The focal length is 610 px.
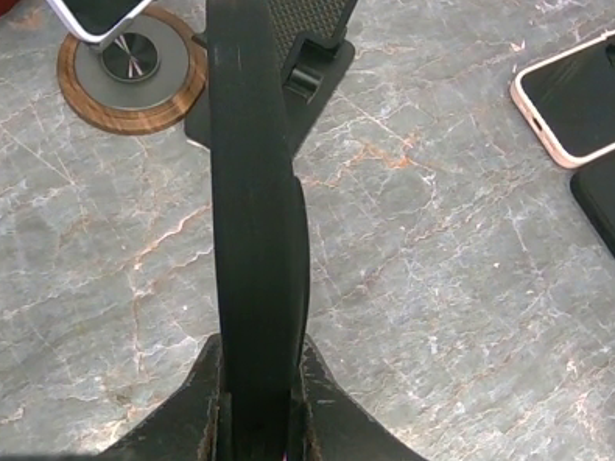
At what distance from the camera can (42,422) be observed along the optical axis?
0.31m

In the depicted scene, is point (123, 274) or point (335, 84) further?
point (335, 84)

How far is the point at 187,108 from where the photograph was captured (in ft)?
1.25

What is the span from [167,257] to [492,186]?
213 millimetres

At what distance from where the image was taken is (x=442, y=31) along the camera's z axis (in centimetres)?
44.2

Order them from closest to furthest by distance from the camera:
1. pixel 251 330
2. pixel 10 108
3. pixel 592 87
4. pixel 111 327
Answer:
pixel 251 330, pixel 111 327, pixel 10 108, pixel 592 87

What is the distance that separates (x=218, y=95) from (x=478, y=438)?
12.01 inches

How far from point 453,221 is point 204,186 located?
0.16 metres

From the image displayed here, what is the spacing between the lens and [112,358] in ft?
1.08

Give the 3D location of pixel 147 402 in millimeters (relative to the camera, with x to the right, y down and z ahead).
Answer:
(-88, 94, 324)

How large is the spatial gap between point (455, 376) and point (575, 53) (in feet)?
0.80

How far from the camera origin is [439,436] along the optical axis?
34.4 centimetres

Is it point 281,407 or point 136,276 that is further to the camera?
point 136,276

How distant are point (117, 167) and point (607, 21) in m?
0.37

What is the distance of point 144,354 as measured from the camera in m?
0.33

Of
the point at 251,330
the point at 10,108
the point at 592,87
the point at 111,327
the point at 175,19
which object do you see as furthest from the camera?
the point at 592,87

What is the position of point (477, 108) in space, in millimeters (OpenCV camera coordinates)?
(114, -82, 424)

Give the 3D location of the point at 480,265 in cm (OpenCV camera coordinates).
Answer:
(10.7, 2.2, 38.5)

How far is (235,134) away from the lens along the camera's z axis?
0.10 metres

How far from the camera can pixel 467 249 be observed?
387mm

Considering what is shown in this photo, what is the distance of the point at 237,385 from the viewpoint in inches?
3.97

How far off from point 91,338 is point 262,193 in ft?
0.89

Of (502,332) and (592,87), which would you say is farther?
(592,87)
